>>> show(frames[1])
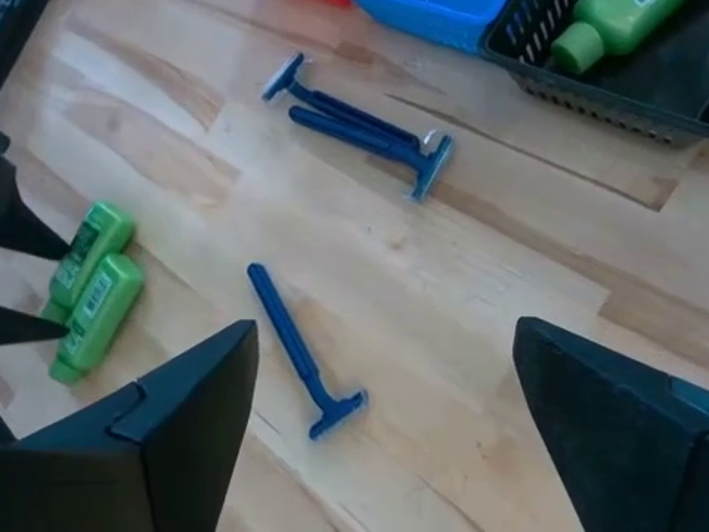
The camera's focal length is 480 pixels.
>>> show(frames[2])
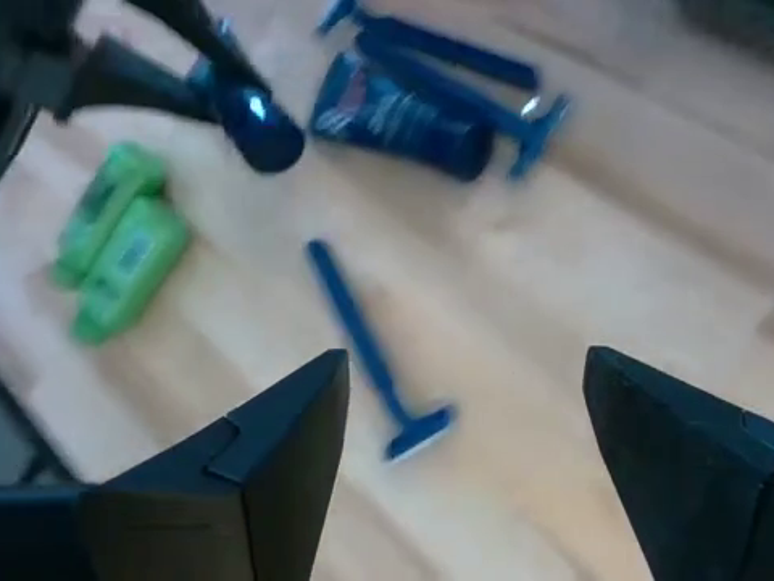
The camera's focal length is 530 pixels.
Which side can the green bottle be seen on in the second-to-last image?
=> left
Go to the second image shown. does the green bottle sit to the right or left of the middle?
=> left
